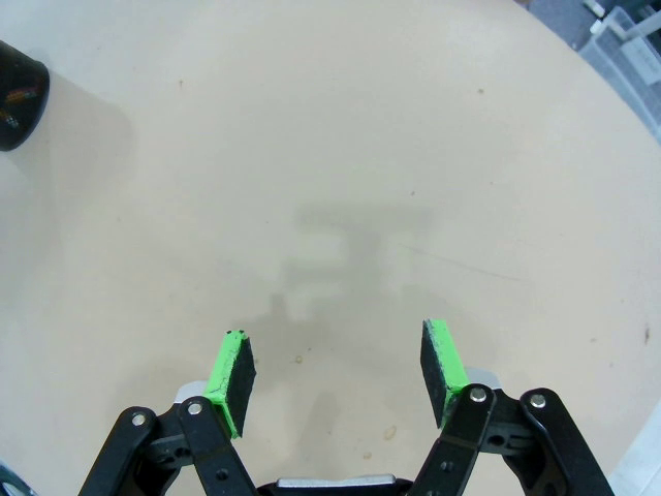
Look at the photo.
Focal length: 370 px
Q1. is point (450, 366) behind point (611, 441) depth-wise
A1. No.

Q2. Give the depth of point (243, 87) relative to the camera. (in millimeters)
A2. 212

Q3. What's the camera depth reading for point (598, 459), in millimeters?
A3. 217

